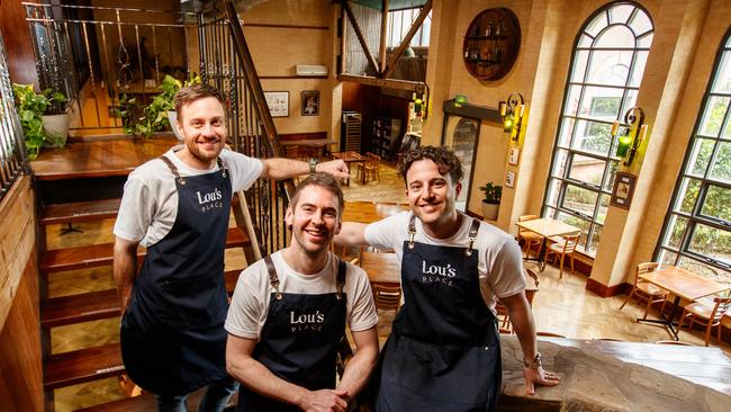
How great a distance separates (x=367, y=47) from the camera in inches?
466

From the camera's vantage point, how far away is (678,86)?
6039 mm

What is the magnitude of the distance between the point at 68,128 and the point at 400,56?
28.7 feet

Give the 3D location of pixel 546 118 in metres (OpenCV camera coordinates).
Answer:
(3.38, -1.63, 7.94)

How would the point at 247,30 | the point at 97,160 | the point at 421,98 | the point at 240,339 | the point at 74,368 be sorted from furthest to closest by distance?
the point at 247,30, the point at 421,98, the point at 97,160, the point at 74,368, the point at 240,339

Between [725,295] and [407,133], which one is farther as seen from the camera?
[407,133]

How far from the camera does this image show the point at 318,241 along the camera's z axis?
58.3 inches

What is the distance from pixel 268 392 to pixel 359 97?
550 inches

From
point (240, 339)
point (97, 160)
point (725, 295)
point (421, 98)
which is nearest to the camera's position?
point (240, 339)

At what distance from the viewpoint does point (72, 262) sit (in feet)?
8.48

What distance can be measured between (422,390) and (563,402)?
0.50 meters

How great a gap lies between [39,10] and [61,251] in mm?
4078

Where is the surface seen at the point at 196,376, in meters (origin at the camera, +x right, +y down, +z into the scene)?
(-0.81, 0.82, 2.03)

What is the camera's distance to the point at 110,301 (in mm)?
2566

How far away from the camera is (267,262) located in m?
1.54

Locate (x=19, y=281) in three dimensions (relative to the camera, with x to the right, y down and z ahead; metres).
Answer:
(-1.73, 0.38, 2.12)

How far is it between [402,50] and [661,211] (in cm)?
683

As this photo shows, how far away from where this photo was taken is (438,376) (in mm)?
1616

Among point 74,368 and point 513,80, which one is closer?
point 74,368

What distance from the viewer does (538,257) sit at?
8078 mm

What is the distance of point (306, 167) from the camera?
209 centimetres

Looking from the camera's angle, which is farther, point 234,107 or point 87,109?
point 87,109

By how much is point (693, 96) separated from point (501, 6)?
3803 mm
